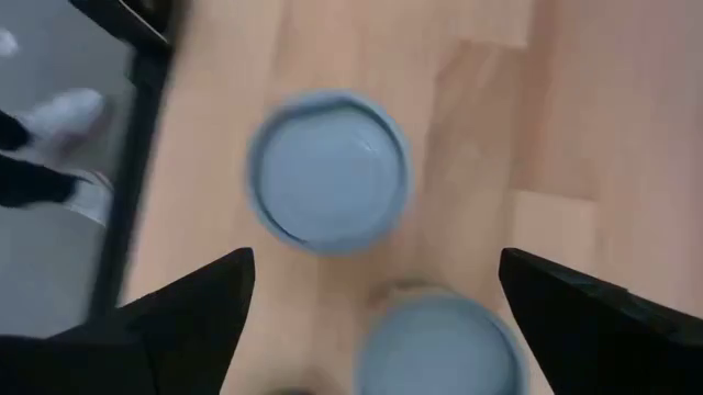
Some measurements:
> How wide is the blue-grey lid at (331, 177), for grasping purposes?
Around 6.1 centimeters across.
